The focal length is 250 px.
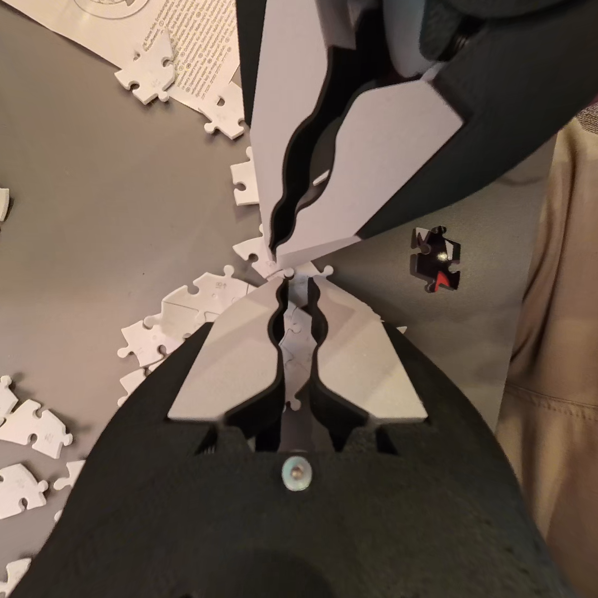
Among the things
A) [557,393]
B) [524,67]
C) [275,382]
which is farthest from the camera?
[557,393]

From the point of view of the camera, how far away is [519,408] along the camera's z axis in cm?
18.6

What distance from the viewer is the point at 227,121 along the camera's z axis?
0.480ft

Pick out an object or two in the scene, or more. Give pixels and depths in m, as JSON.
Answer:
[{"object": "printed sheet", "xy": [194, 42], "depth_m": 0.148}, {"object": "grey table", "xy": [97, 194], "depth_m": 0.147}]

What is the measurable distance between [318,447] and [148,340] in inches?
4.61

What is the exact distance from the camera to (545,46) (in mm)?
43

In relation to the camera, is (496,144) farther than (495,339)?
No

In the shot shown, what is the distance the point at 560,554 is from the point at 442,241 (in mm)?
211

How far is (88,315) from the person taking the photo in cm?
14.6

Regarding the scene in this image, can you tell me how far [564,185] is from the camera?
18.7 centimetres

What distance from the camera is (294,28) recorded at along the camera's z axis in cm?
6.6

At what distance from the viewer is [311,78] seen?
6.9cm

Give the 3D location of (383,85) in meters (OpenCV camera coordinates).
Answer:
(0.021, -0.052, 0.061)

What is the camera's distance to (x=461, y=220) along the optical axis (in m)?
0.151

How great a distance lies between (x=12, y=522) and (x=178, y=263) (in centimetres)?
17.5

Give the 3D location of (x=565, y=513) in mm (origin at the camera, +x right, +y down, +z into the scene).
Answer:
(169, 136, 159)

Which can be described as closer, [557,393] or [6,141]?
[6,141]

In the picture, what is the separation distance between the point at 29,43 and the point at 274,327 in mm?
224
